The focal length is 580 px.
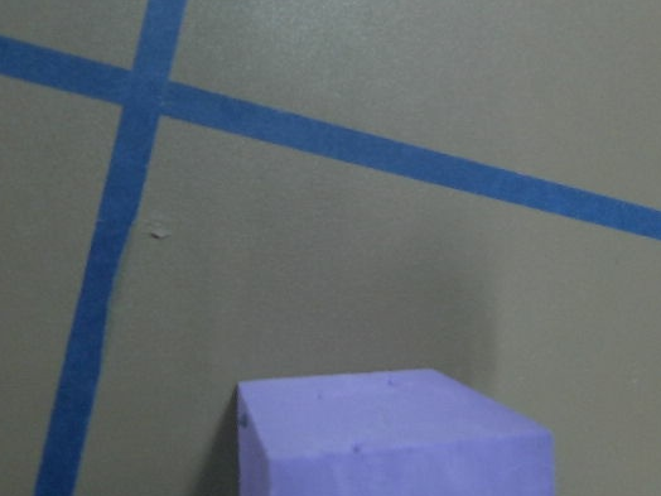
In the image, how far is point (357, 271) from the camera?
17.9 centimetres

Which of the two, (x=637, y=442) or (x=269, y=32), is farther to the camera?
(x=637, y=442)

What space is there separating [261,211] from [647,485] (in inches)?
6.51

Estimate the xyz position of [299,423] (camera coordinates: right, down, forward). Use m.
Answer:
(-0.007, 0.039, 0.129)

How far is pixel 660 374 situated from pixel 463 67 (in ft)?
0.418

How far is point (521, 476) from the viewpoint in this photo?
121 mm

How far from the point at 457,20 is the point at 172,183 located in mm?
104

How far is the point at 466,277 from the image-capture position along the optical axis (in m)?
0.188

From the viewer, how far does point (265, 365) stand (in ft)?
0.563

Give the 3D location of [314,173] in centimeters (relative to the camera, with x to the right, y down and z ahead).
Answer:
(-0.5, -2.2, 17.5)

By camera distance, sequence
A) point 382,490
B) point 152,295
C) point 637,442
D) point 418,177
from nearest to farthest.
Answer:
point 382,490
point 152,295
point 418,177
point 637,442

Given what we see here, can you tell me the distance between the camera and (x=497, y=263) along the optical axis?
191 mm

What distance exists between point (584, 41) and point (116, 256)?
168 millimetres

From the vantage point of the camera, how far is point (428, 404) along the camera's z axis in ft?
0.475

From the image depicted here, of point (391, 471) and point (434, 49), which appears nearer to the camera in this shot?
point (391, 471)

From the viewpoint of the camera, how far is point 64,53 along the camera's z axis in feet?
0.512

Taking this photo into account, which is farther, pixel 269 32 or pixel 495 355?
pixel 495 355

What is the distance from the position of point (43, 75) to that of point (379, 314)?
0.386 ft

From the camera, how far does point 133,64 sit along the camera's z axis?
16.1 centimetres

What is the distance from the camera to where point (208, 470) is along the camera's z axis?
16.7cm

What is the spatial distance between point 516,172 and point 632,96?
0.175 feet

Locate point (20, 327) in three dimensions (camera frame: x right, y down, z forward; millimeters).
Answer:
(-83, 21, 154)

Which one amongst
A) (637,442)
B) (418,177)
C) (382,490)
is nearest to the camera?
(382,490)
